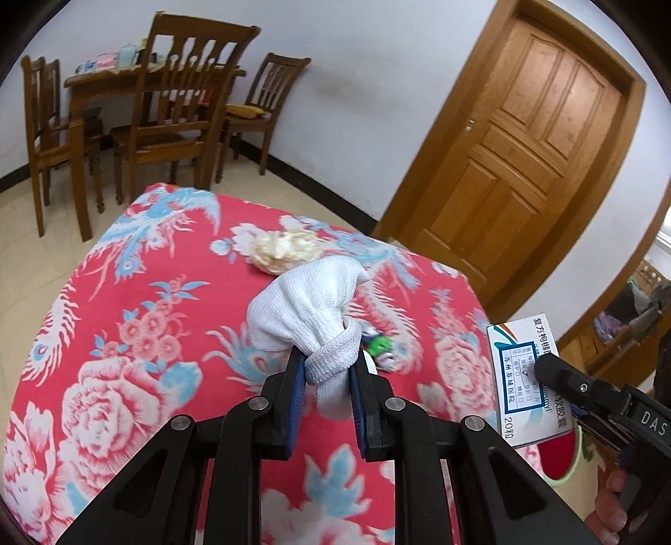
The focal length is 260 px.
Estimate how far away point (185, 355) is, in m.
0.173
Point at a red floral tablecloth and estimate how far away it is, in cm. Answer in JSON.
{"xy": [126, 336], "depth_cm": 15.7}
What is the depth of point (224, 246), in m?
0.273
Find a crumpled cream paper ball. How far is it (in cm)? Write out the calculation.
Pixel: (285, 250)
Edge pixels: (250, 262), (316, 235)
Apparent size = sqrt((316 - 250)**2 + (262 - 235)**2) = 71 px
Real size ~ 7.1 cm
Depth = focal length * real size / apparent size = 260 * 7.1 / 71 = 26.0 cm
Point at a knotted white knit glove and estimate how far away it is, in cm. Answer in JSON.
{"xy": [310, 310], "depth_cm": 10.9}
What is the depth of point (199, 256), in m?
0.247
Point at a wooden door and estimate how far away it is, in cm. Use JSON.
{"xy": [524, 147], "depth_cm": 99.3}
